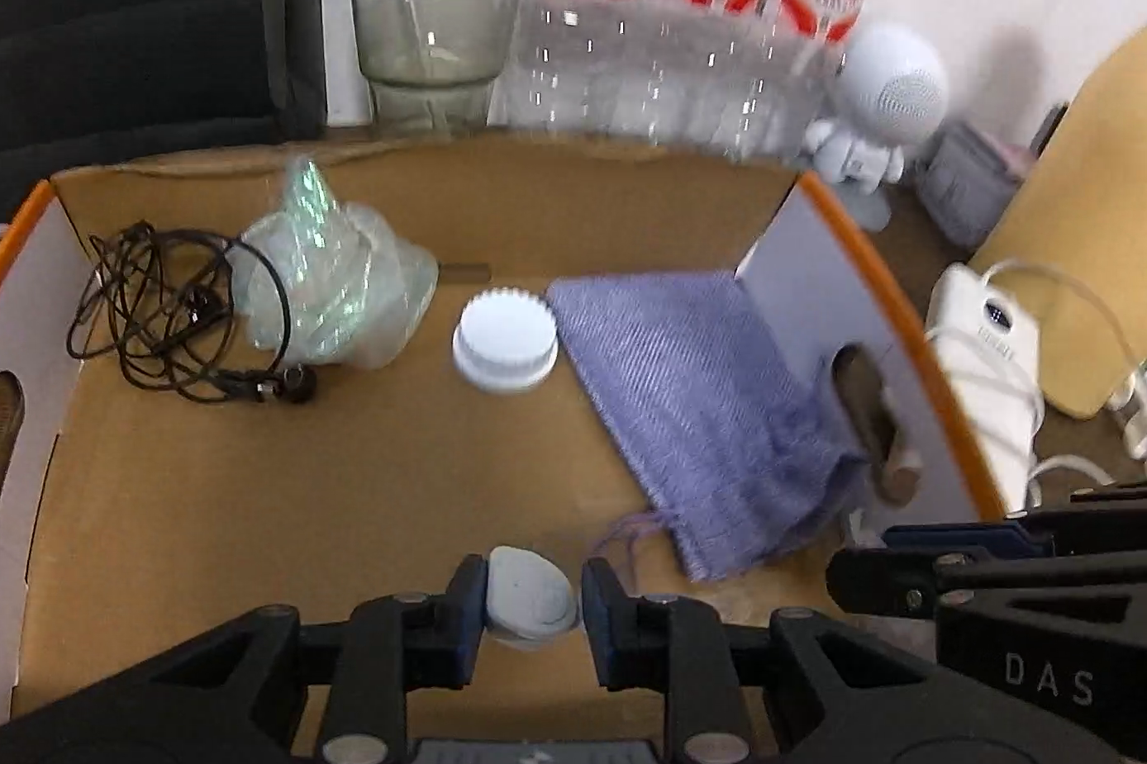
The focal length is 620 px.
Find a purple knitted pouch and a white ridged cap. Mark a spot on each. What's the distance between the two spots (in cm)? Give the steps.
Purple knitted pouch: pixel (699, 412), depth ≈ 22.2 cm
White ridged cap: pixel (506, 342), depth ≈ 22.9 cm
Gap across the image ≈ 7.5 cm
Depth gap = 22.9 - 22.2 = 0.7 cm
Total distance = √(gap across the image² + depth gap²) = √(7.5² + 0.7²) = 7.5 cm
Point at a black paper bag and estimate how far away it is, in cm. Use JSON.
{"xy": [88, 7], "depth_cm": 16.0}
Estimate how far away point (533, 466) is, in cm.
21.7
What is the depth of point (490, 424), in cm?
22.3
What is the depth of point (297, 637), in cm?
8.7
